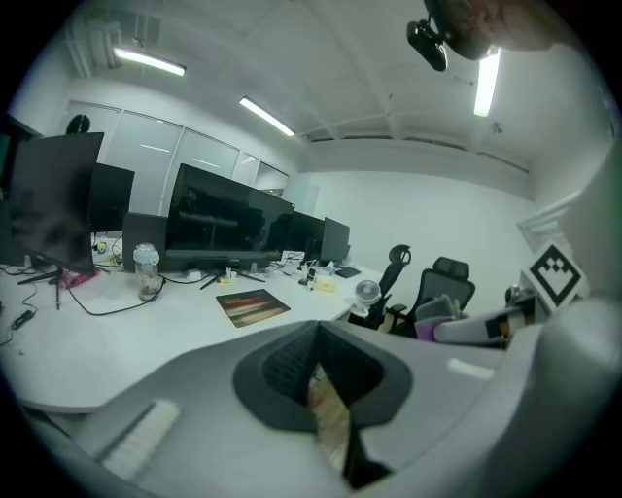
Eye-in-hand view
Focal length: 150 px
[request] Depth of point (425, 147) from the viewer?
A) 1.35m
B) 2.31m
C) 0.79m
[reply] B
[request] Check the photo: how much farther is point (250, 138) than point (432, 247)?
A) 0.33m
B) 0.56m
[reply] B
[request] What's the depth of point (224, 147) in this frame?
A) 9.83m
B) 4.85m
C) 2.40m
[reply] C
